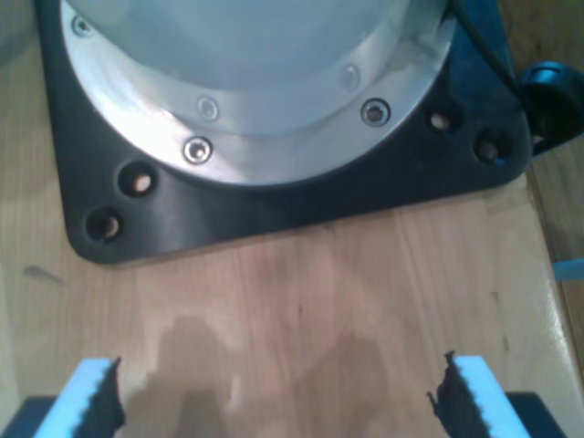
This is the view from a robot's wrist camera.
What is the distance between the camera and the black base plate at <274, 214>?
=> ~17.3 cm
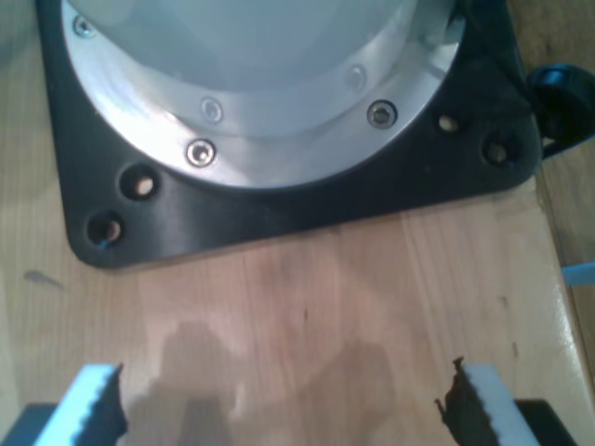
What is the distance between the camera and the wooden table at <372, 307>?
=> ~17.2 cm
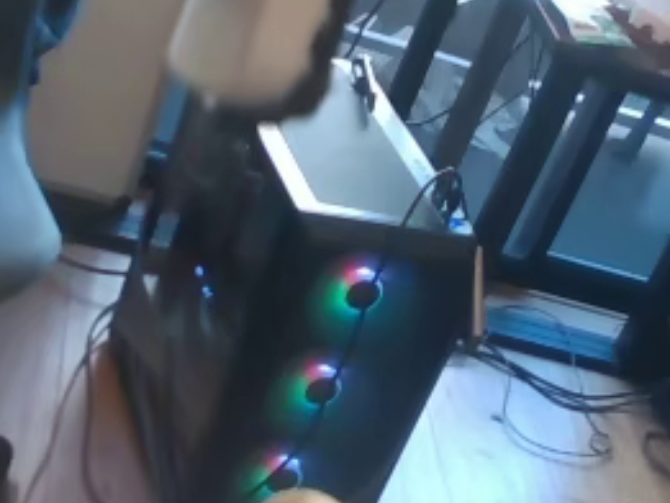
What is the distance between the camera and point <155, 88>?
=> ~228.4 cm
